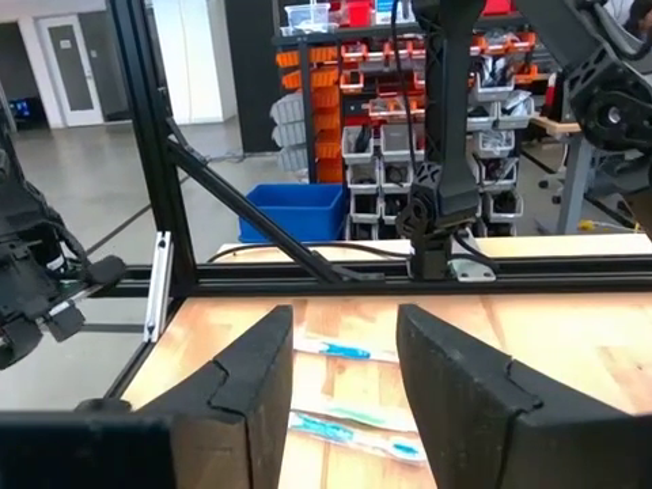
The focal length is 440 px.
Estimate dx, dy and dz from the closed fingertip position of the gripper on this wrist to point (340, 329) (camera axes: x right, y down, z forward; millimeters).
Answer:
(13, 88, 444)

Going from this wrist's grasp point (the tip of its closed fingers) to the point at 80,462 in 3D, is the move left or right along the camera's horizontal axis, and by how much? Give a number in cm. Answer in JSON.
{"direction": "left", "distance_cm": 2.4}

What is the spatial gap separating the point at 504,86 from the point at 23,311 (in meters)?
2.062

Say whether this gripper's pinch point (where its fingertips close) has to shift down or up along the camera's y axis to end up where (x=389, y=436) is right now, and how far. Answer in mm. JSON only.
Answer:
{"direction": "down", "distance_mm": 156}

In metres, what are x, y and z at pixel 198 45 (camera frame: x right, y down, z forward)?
(-1.425, -2.227, 4.822)

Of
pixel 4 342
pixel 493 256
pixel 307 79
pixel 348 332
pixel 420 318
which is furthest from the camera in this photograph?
pixel 307 79

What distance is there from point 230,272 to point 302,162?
2117 mm

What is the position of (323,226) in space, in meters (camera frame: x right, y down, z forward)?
(-0.014, -0.093, 2.227)

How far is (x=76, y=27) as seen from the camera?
485.0 cm

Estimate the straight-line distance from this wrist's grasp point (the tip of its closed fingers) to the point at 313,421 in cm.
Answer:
34.3

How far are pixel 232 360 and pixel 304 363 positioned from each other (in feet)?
1.454

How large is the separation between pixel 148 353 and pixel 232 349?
506 mm

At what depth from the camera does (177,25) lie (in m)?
4.756

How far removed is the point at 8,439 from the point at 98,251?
3.133 meters

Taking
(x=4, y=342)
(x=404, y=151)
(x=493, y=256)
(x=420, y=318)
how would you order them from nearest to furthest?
(x=420, y=318)
(x=4, y=342)
(x=493, y=256)
(x=404, y=151)

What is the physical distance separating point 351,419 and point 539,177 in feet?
11.780

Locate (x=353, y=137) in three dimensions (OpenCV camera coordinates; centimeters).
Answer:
(13.5, -53.2, 220.2)

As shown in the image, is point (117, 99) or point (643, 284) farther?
point (117, 99)

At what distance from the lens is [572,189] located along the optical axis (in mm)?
2395

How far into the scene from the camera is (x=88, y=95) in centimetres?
513.1

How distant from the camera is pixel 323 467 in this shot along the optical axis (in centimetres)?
37.3

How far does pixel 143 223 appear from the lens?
3.180 m

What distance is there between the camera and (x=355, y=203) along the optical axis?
7.510 ft

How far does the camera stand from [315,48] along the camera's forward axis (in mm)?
2358

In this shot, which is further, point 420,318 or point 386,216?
point 386,216

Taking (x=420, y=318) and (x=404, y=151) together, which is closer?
(x=420, y=318)

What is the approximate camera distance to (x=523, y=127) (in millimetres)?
1998
